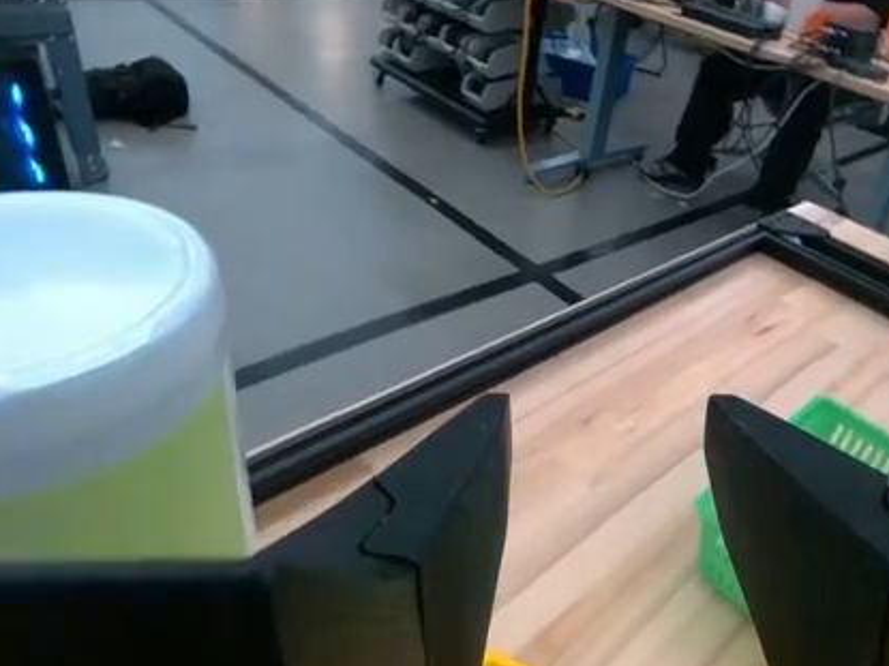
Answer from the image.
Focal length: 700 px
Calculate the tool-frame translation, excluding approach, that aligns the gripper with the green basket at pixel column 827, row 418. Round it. 17 cm right / 17 cm down.
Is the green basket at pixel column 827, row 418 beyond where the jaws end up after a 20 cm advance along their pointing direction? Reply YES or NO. YES.
